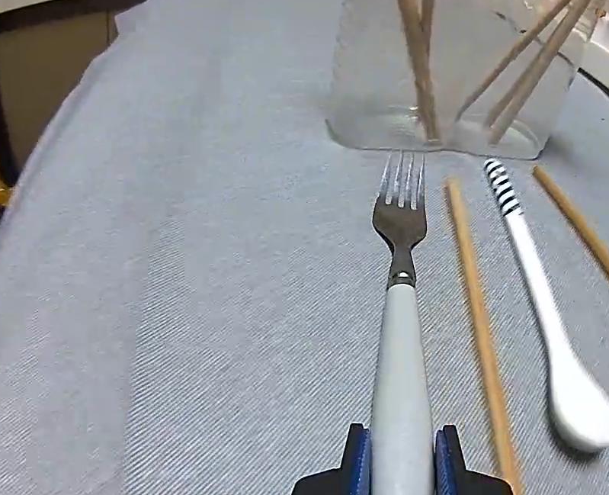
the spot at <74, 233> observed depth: 19.6 centimetres.
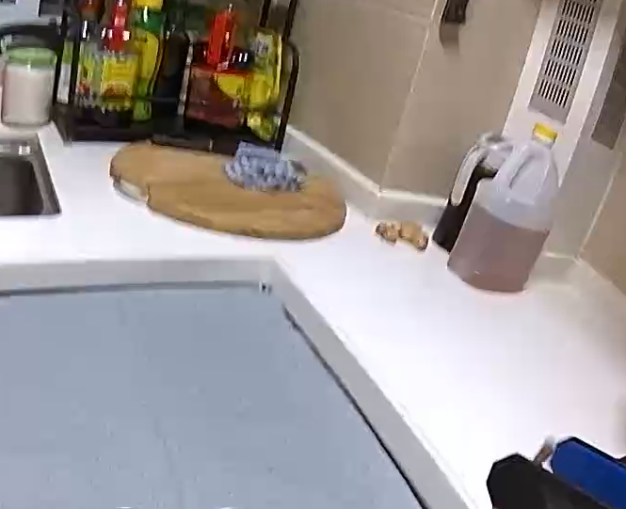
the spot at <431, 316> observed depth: 68.6 centimetres.
